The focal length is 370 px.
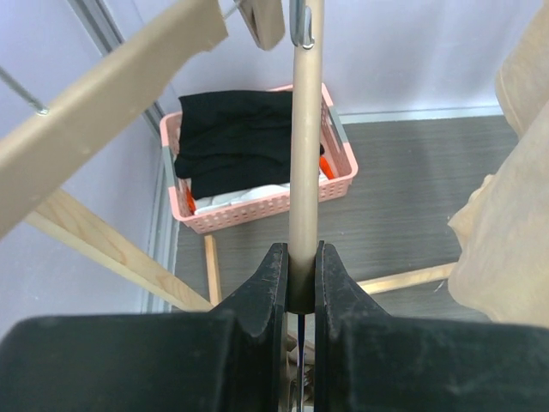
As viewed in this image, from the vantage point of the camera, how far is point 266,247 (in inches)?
24.73

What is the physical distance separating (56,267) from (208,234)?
0.245 metres

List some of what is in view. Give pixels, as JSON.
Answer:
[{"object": "cream-beige", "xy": [540, 215]}, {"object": "bare hanger", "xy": [305, 138]}]

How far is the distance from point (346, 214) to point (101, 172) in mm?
388

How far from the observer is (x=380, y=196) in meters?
0.648

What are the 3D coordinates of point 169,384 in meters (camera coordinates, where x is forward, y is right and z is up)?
(0.031, -0.009, -0.015)

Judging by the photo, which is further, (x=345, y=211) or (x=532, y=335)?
(x=345, y=211)

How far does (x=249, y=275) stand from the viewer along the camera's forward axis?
0.610 meters

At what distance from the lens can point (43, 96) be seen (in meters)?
0.439

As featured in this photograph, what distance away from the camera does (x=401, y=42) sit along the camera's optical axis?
591 millimetres

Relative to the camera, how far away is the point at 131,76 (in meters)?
0.182

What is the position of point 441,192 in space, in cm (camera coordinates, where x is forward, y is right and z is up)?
(63.9, 29.8, 2.4)

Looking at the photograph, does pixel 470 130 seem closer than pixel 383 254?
No

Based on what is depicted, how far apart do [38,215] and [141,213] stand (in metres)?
0.476

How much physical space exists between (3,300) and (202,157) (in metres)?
0.349

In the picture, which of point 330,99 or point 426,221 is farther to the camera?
point 330,99

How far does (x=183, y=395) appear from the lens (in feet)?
0.101

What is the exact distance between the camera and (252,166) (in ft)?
2.063
